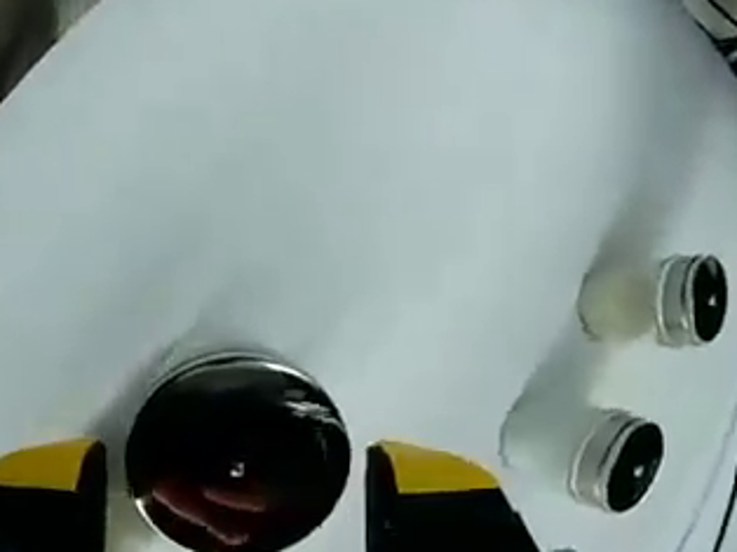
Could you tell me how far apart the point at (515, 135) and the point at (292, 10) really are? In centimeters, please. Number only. 14.9
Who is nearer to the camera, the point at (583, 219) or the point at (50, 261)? point at (50, 261)
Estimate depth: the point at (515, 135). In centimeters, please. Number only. 28.4
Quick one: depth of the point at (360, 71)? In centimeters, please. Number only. 25.4
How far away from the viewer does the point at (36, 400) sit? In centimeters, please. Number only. 19.4
